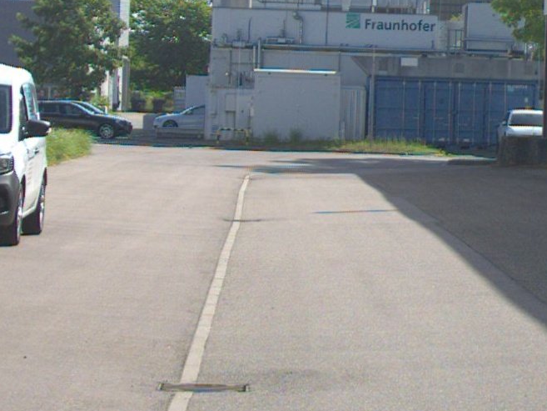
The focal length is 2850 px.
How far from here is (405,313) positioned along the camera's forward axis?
20.8 meters

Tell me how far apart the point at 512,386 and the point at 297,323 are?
474 cm

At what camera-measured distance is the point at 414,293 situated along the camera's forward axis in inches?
909

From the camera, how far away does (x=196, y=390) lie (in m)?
15.9

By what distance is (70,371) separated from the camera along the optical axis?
16293mm

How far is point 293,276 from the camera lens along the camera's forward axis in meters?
25.5

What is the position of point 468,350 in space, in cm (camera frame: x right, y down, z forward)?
(122, 90, 1784)

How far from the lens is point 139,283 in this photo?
2387 centimetres

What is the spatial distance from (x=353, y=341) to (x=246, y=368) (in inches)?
71.3

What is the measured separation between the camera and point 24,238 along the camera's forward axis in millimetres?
28111

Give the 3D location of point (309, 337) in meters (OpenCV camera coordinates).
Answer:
(0.24, 0.88, 19.15)

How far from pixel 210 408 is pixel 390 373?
2.00 m

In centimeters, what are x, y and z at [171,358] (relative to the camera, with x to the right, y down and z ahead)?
(-62, 93, 1740)

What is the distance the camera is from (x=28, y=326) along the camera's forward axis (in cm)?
1915

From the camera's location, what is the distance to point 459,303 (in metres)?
21.7

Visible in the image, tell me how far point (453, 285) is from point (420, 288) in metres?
0.57
